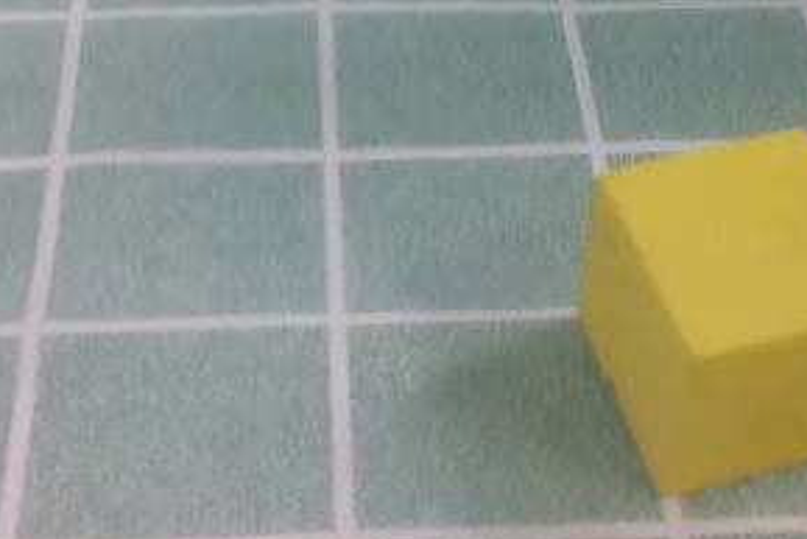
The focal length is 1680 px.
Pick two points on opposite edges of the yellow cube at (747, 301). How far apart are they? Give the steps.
Real size ≈ 4.9 cm
Edges: (706, 150), (792, 468)
Size in pixels = √((792 - 706)² + (468 - 150)²) = 329 px
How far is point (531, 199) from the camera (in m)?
0.291
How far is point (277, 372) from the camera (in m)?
0.262
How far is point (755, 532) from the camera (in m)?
0.244
